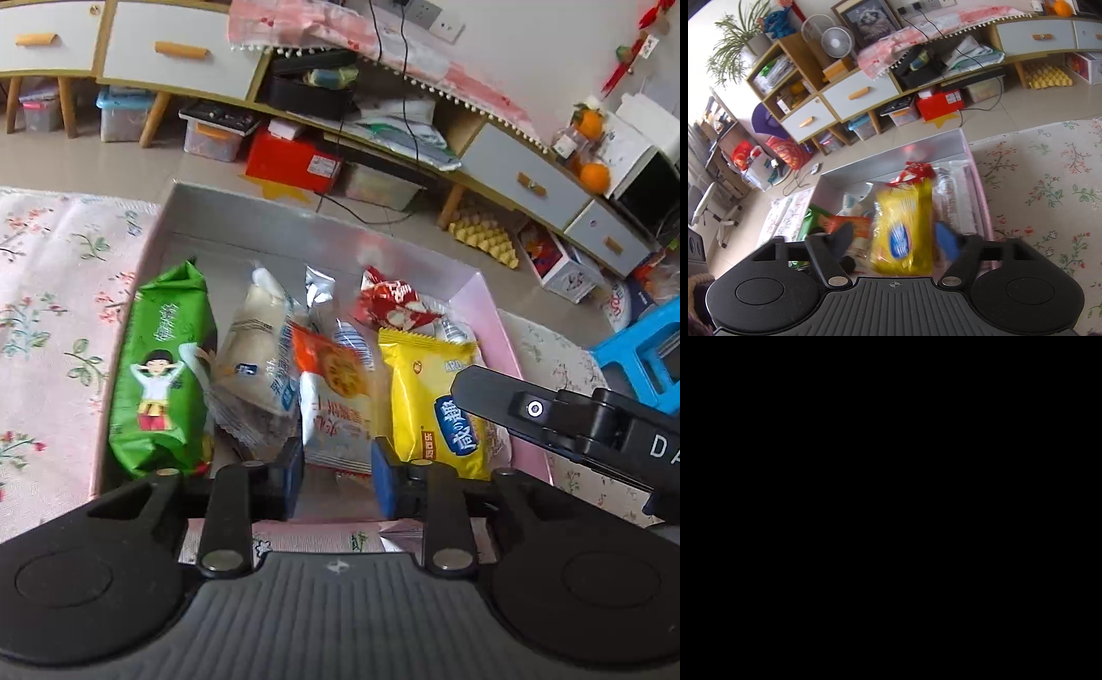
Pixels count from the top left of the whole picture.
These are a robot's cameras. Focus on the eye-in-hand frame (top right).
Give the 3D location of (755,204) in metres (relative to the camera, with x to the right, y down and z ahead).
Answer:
(-1.348, 0.254, 1.507)

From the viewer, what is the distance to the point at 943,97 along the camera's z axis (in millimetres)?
854

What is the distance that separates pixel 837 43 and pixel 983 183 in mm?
976

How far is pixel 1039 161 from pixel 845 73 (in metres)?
0.889

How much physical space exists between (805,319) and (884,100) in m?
0.962

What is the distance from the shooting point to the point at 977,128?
29.73 inches

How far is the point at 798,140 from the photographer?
3.741 ft

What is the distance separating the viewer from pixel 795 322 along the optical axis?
0.116ft

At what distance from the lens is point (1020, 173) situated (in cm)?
20.4

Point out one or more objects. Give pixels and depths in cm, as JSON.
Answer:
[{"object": "yellow pack", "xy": [903, 230], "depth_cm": 17.6}, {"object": "box", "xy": [977, 181], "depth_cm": 18.0}]

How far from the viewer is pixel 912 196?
196 millimetres

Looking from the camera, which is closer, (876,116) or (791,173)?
(876,116)

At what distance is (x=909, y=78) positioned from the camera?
2.587 ft

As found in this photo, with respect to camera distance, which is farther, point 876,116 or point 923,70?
point 876,116

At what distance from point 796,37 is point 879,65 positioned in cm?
54.4

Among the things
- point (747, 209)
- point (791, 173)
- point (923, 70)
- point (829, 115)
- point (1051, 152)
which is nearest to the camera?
point (1051, 152)

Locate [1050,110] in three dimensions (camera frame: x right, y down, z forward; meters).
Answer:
(0.679, -0.298, 0.607)

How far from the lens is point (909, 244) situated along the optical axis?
0.165 meters
